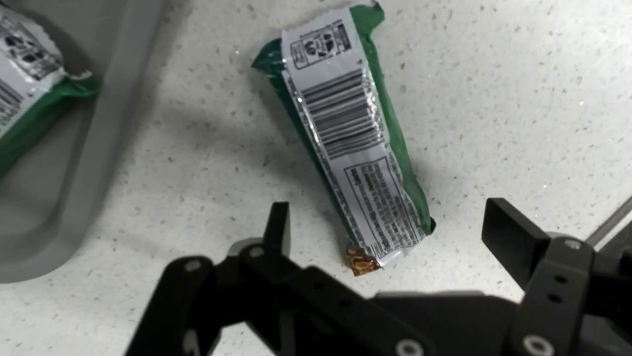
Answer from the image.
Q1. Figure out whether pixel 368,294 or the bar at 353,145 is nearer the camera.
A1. The bar at 353,145 is closer to the camera.

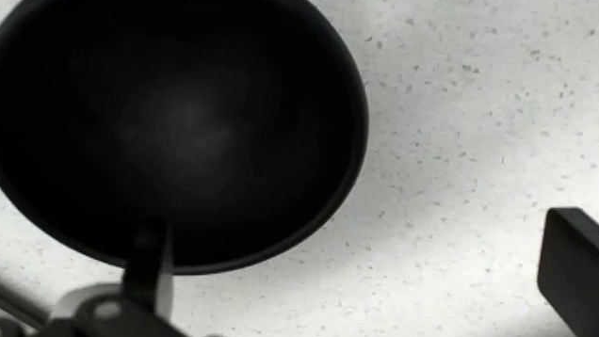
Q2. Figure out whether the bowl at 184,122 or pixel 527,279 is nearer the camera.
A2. The bowl at 184,122 is closer to the camera.

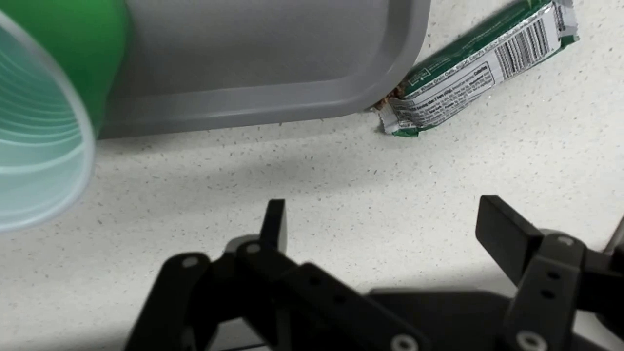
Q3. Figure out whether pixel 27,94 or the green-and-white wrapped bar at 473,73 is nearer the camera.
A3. Pixel 27,94 is closer to the camera.

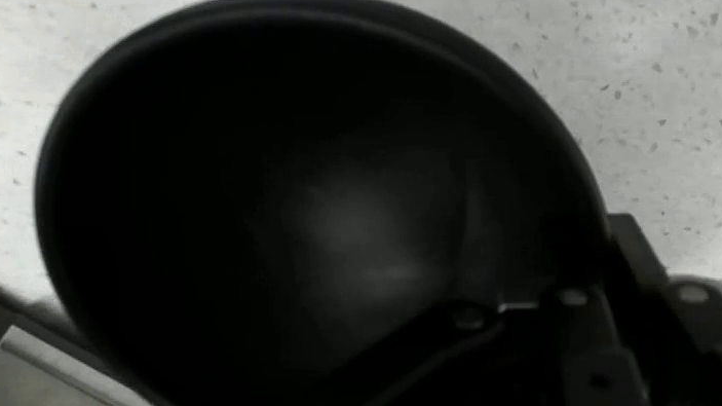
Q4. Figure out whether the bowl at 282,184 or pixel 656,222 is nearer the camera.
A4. The bowl at 282,184 is closer to the camera.

